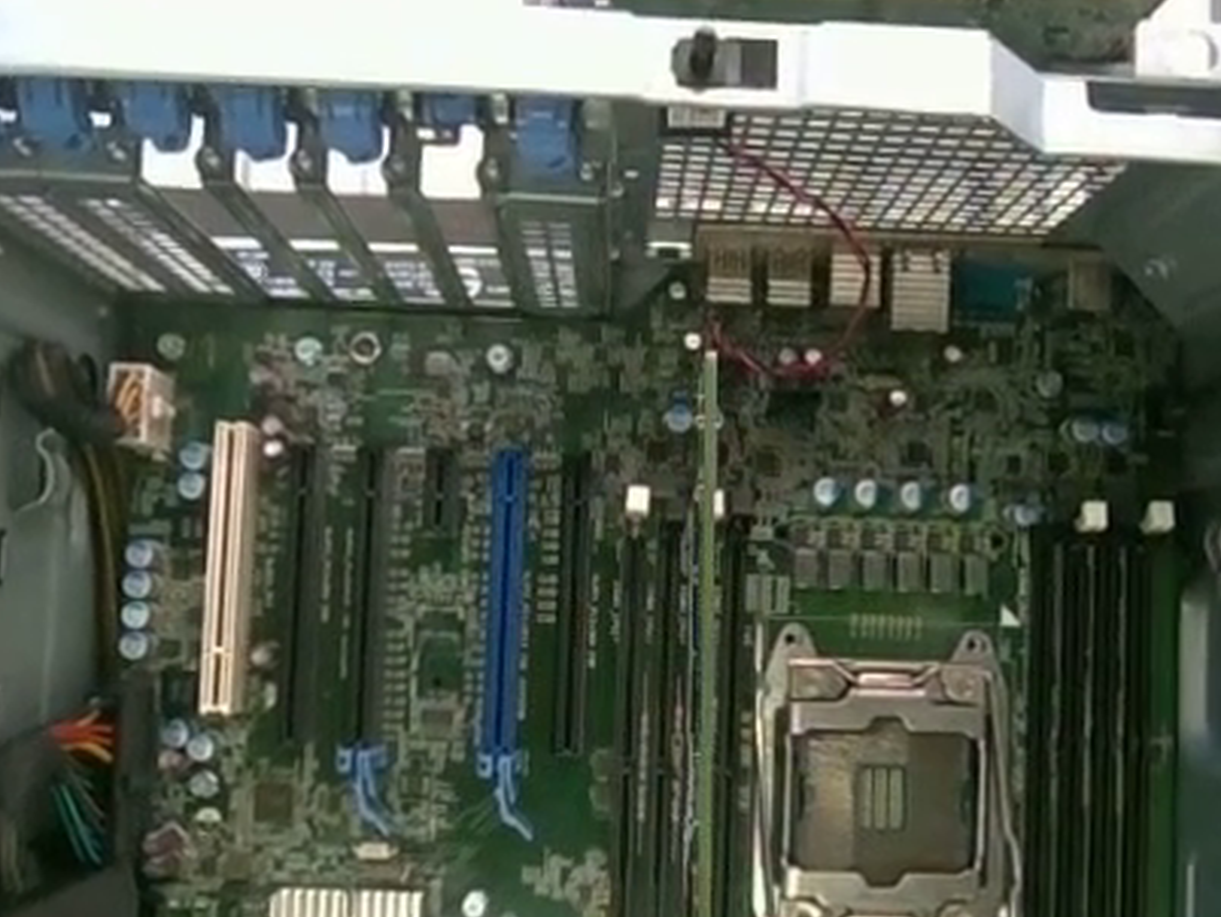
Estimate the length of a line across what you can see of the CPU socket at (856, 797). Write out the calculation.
Actual span ≈ 7.6 cm
Edge pixels: (758, 795), (1010, 802)
Apparent span = √((1010 - 758)² + (802 - 795)²) = 252 px
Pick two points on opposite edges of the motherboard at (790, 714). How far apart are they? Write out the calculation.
Actual span ≈ 30.4 cm
Edge pixels: (159, 735), (1169, 702)
Apparent span = √((1169 - 159)² + (735 - 702)²) = 1011 px
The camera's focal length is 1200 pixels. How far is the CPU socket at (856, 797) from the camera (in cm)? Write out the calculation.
Distance = focal length · actual span / apparent span = 1200 · 7.6 / 252 = 36.2 cm
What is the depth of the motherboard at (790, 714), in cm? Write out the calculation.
Distance = focal length · actual span / apparent span = 1200 · 30.4 / 1011 = 36.1 cm
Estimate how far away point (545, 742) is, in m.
0.359
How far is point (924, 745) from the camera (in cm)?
36.0
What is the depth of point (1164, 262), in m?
0.301
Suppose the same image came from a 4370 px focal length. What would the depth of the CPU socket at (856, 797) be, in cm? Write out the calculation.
Distance = focal length · actual span / apparent span = 4370 · 7.6 / 252 = 131.8 cm
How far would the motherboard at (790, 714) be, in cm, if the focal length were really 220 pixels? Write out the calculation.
Distance = focal length · actual span / apparent span = 220 · 30.4 / 1011 = 6.6 cm
